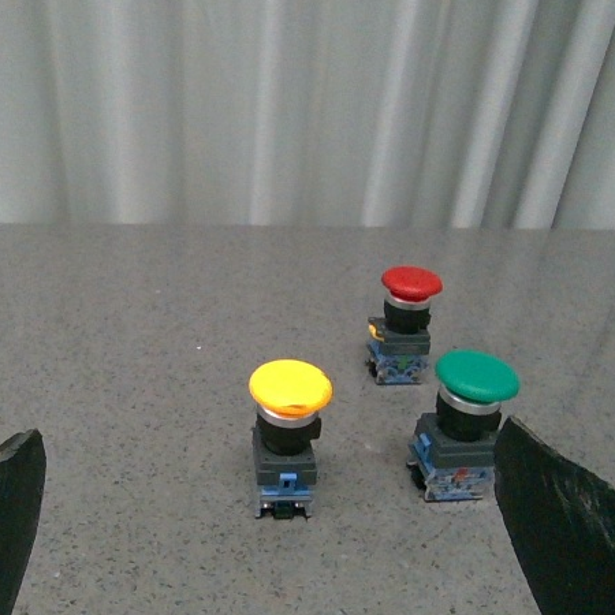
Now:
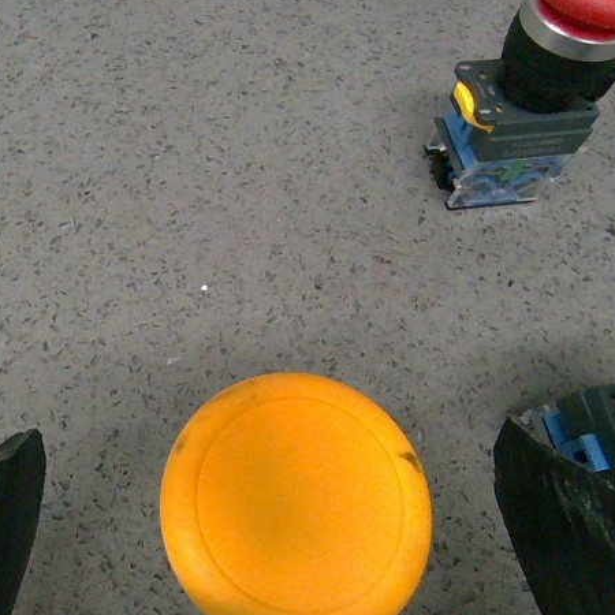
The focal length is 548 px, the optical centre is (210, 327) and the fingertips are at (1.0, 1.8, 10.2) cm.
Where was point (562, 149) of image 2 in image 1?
[420, 352]
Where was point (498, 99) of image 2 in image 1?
[386, 329]
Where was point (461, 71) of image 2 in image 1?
[371, 320]
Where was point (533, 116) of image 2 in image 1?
[401, 335]
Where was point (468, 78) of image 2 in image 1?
[373, 322]
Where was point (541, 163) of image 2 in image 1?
[415, 360]
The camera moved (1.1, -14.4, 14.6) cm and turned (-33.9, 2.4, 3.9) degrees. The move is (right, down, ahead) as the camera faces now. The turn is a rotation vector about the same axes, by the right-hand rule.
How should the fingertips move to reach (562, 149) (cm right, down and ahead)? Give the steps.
In image 1: (420, 352)
Lens distortion: small
With the camera's turn undone = (420, 352) rotated by (33.9, -2.4, -3.9) degrees = (417, -21)
Disparity in y = -21 − 149 = -170 px
Pixels from centre = -21 − 327 = -348 px
Depth = (focal length × move down − pixels from centre × move ahead) ÷ disparity = (548 × (-14.4) − (-348) × 14.6) ÷ (-170) = (-7891.2 − (-5080.8)) ÷ (-170) = -2810.4 ÷ (-170) = 16.5 cm
Right of the camera ≈ 10.8 cm
Down from the camera ≈ -5.4 cm
Offset = (right, down, depth) − fingertips = (10.8, -5.4, 16.5) − (1.0, 1.8, 10.2) = (9.8, -7.2, 6.3) cm
If I closed now, would that point be between the fingertips? no
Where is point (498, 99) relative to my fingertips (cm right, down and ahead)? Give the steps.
In image 1: (386, 329)
Lens distortion: small
With the camera's turn undone = (386, 329) rotated by (33.9, -2.4, -3.9) degrees = (381, -51)
Disparity in y = -51 − 99 = -150 px
Pixels from centre = -51 − 327 = -378 px
Depth = (focal length × move down − pixels from centre × move ahead) ÷ disparity = (548 × (-14.4) − (-378) × 14.6) ÷ (-150) = (-7891.2 − (-5518.8)) ÷ (-150) = -2372.4 ÷ (-150) = 15.8 cm
Right of the camera ≈ 8.4 cm
Down from the camera ≈ -6.7 cm
Offset = (right, down, depth) − fingertips = (8.4, -6.7, 15.8) − (1.0, 1.8, 10.2) = (7.4, -8.5, 5.6) cm
If I closed now, would that point be between the fingertips? no
